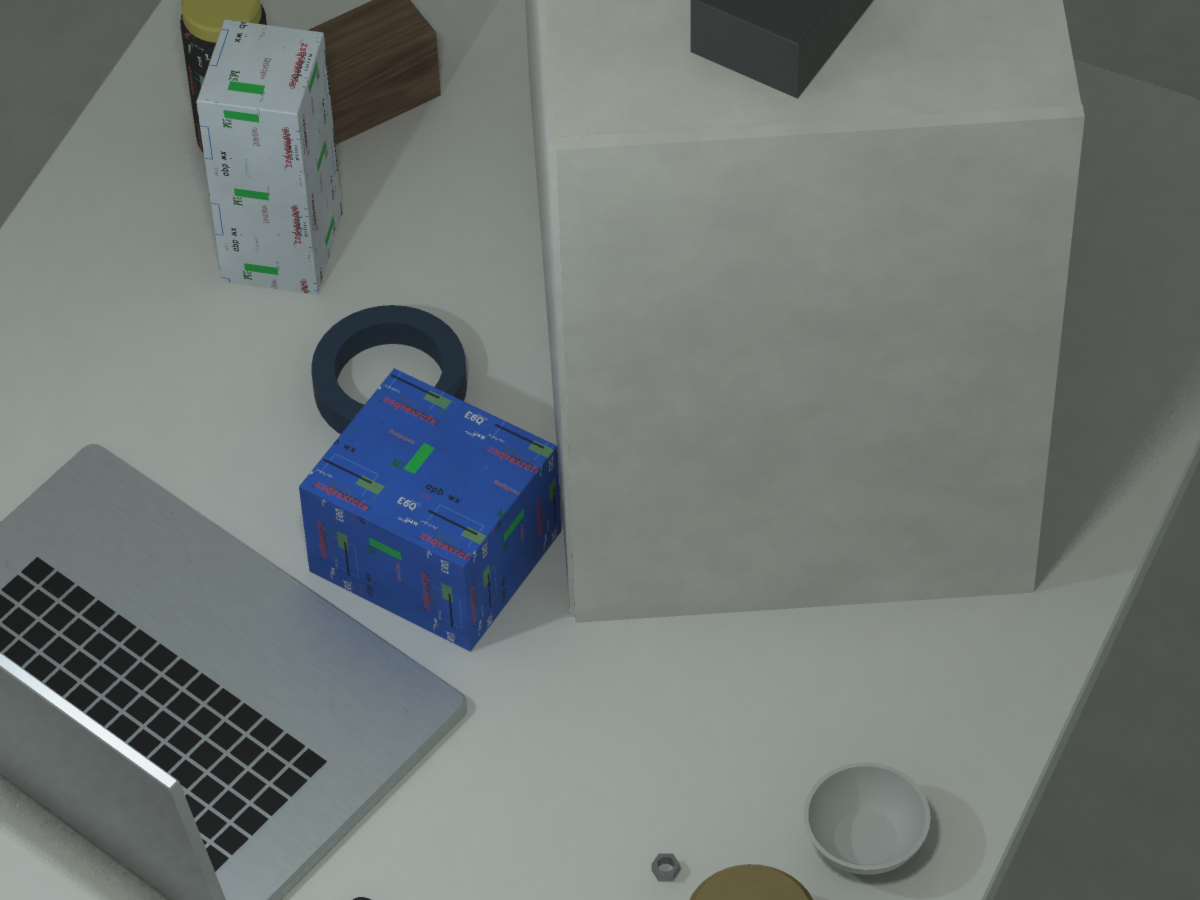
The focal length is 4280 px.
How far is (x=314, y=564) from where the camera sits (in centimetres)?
289.2

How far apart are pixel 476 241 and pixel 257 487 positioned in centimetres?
26.3

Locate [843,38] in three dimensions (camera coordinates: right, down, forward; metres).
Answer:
(0.145, -0.244, 2.537)

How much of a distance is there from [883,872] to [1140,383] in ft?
1.49

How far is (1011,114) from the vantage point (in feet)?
8.20

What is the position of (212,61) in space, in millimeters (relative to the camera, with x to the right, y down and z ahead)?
(-265, -266, 2926)

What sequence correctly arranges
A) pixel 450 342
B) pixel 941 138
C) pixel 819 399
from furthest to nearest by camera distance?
pixel 450 342, pixel 819 399, pixel 941 138

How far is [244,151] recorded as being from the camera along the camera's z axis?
293.8cm

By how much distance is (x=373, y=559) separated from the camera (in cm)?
284.2

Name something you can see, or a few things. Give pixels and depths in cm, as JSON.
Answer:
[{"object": "box", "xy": [431, 508], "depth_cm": 281.2}]

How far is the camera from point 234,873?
2.75m

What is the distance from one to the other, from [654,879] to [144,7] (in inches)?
71.96

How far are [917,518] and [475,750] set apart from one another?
328 mm

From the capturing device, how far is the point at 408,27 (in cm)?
310.9

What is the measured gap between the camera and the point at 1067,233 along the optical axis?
2582mm

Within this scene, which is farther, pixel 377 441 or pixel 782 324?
pixel 377 441

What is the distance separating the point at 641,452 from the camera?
272.8cm

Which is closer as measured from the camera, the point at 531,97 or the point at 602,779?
the point at 602,779
